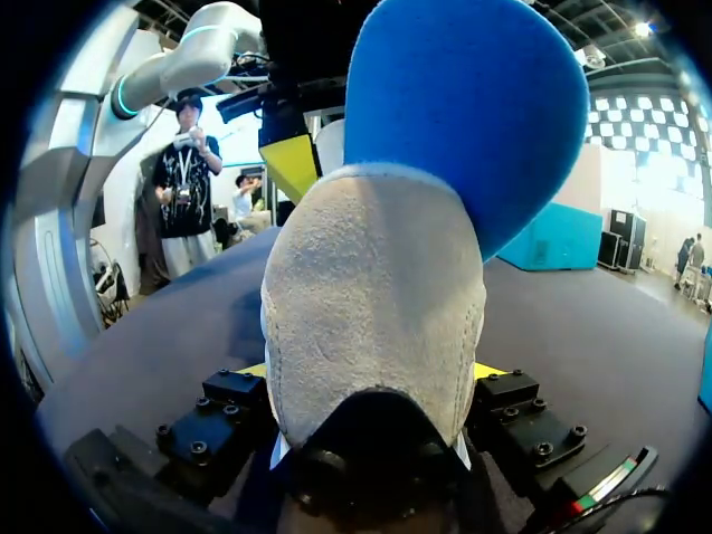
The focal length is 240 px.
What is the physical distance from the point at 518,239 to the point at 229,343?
490 millimetres

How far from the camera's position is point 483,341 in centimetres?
18.0

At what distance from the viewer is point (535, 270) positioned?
360 mm

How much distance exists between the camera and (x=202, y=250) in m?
1.321

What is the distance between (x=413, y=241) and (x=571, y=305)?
0.325m

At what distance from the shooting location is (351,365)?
5.7 centimetres

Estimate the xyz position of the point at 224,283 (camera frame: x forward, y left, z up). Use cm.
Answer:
(32.0, 20.2, -2.3)

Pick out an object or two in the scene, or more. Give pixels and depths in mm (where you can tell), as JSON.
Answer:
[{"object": "insole", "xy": [468, 111]}, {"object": "shoe", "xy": [373, 323], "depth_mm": 59}]

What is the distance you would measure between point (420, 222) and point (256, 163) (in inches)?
76.94

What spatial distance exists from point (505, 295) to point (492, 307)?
2.03 inches

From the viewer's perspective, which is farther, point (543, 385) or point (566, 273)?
point (566, 273)

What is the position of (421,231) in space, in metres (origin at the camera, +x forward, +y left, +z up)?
(0.061, -0.018, 0.010)

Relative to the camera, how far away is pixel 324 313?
61 millimetres

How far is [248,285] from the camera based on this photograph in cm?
31.2

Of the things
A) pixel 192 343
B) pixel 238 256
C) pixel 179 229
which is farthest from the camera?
pixel 179 229

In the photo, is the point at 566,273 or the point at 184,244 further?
the point at 184,244

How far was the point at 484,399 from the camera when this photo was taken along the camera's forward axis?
0.068m

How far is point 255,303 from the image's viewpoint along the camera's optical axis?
0.852ft
